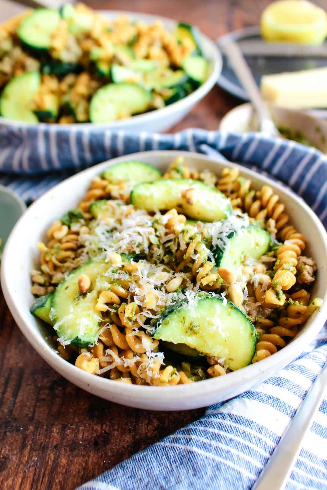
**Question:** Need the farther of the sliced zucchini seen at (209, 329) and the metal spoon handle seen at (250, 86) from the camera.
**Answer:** The metal spoon handle

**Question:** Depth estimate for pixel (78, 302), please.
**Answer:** Approximately 11.9 inches

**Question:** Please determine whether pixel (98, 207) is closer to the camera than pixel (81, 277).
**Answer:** No

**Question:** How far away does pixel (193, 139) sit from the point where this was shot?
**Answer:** Approximately 16.6 inches

